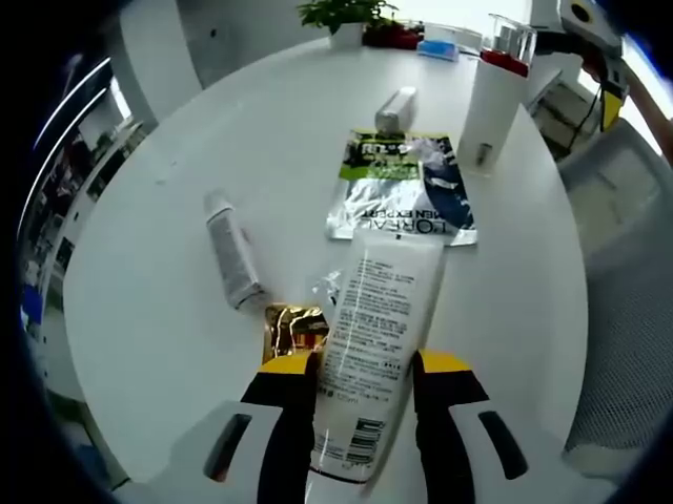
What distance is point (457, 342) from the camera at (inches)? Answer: 5.0in
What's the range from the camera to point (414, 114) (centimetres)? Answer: 25.2cm
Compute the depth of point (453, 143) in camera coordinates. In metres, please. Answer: 0.222m
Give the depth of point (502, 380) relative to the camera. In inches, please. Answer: 4.4in
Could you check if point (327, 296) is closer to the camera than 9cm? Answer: no
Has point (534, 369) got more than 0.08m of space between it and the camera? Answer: yes
